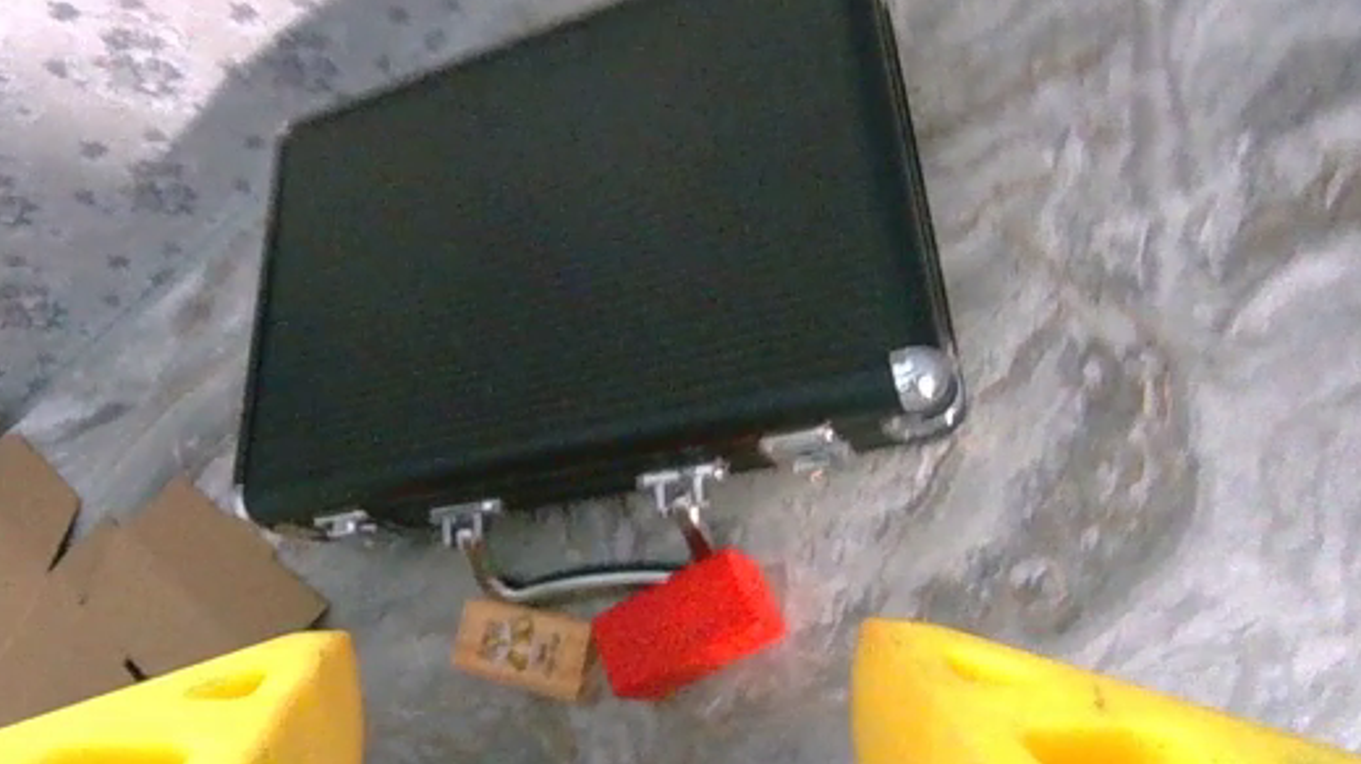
- With a close-up lens at one fixed working distance, which of the wooden tag at pixel (506,642) or the black case at pixel (618,249) would take less scanning to image completely?
= the wooden tag
- Is the statement that the black case at pixel (618,249) outsizes the red block at pixel (700,621) in real life untrue?
= no
